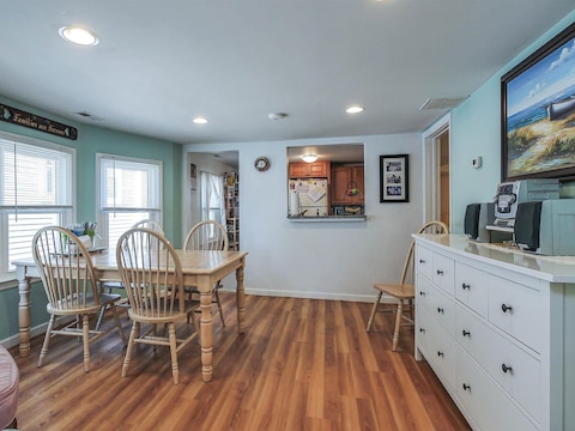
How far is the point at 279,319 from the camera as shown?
11.3 ft

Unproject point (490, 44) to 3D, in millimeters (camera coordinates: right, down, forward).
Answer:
(1114, -954, 1956)

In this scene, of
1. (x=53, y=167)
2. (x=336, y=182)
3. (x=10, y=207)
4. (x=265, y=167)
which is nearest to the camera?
(x=10, y=207)

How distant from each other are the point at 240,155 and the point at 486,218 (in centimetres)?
305

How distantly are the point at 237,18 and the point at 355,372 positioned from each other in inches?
90.8

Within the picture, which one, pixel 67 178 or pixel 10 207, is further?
pixel 67 178

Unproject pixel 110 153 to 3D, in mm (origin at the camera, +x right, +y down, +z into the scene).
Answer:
(-2058, -717, 3536)

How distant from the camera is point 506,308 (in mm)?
1377

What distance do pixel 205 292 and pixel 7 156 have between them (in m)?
2.10

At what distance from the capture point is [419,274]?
251cm

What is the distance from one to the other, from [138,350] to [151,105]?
6.87ft

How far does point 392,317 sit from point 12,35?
3.84 m

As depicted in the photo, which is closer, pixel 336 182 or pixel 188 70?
pixel 188 70

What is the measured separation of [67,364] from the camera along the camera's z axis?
7.35ft

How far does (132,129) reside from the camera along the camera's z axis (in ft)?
11.7

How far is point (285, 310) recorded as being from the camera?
3737mm

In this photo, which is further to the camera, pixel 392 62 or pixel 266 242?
pixel 266 242

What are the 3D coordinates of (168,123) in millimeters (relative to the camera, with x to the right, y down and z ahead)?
(-1289, -983, 3340)

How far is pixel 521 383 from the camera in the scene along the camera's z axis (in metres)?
1.30

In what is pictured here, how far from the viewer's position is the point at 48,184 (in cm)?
288

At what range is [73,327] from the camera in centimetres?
288

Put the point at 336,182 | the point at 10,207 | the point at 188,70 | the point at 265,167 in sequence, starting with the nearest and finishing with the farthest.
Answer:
1. the point at 188,70
2. the point at 10,207
3. the point at 265,167
4. the point at 336,182

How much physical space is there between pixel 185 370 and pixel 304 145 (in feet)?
10.0
